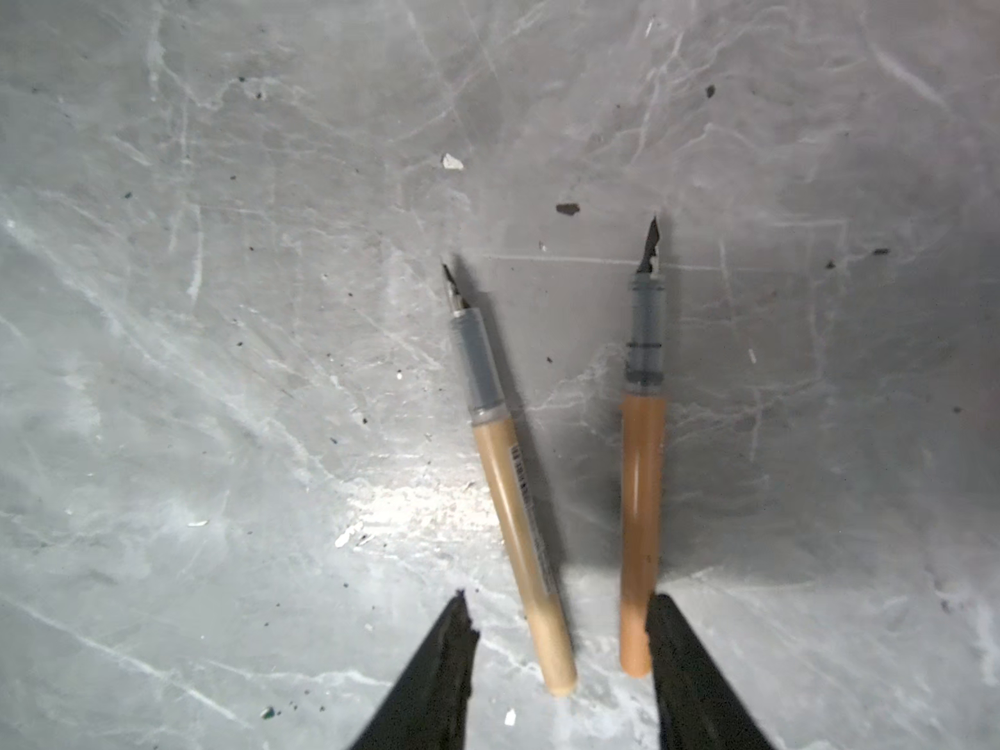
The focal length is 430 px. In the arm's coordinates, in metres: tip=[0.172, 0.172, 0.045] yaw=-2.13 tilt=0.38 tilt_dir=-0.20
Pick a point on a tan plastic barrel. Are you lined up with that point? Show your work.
Tan plastic barrel: at (511, 492)
Where the gripper would land: (569, 532)
Offset right in the picture: about -0.017 m
Offset up in the picture: about 0.013 m
Picture right, in the arm's axes = (cos(yaw), sin(yaw)) = (cos(-2.13), sin(-2.13)) = (-0.531, -0.848)
Picture up, in the arm's axes = (-sin(yaw), cos(yaw)) = (0.848, -0.531)
Move = offset right * picture right + offset up * picture up = -0.017 * (-0.531, -0.848) + 0.013 * (0.848, -0.531) = (0.020, 0.008) m
Target = tip + move = (0.172, 0.172) + (0.020, 0.008) = (0.192, 0.180) m
Distance to move = sqrt(0.020^2 + 0.008^2) = 0.022 m
Lined up (within 0.02 m)? 0.022 >= 0.02, so no
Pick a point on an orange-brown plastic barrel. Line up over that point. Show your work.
Orange-brown plastic barrel: at (640, 479)
Where the gripper would land: (569, 532)
Offset right in the picture: about 0.020 m
Offset up in the picture: about 0.019 m
Picture right, in the arm's axes = (cos(yaw), sin(yaw)) = (cos(-2.13), sin(-2.13)) = (-0.531, -0.848)
Picture up, in the arm's axes = (-sin(yaw), cos(yaw)) = (0.848, -0.531)
Move = offset right * picture right + offset up * picture up = 0.020 * (-0.531, -0.848) + 0.019 * (0.848, -0.531) = (0.005, -0.027) m
Target = tip + move = (0.172, 0.172) + (0.005, -0.027) = (0.177, 0.145) m
Distance to move = sqrt(0.005^2 + (-0.027)^2) = 0.027 m
Lined up before moving (within 0.02 m)? 0.027 >= 0.02, so no
